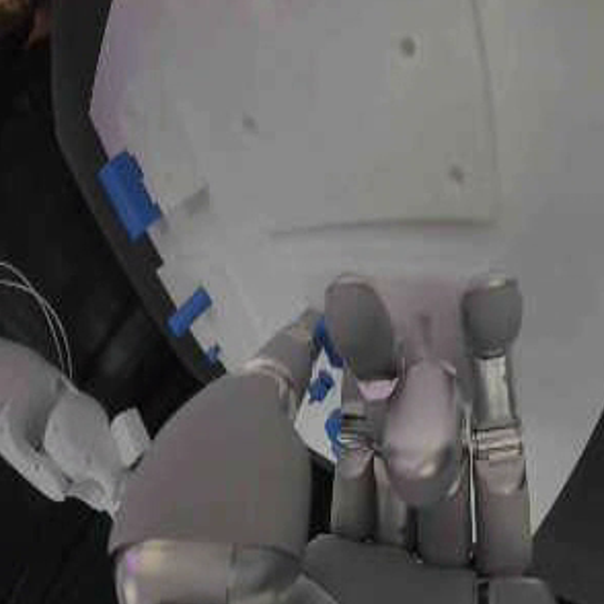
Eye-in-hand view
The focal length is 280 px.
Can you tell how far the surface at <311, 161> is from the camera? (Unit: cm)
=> 10.7 cm
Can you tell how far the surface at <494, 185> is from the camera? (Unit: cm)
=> 6.7 cm
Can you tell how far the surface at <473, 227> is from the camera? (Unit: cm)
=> 8.3 cm
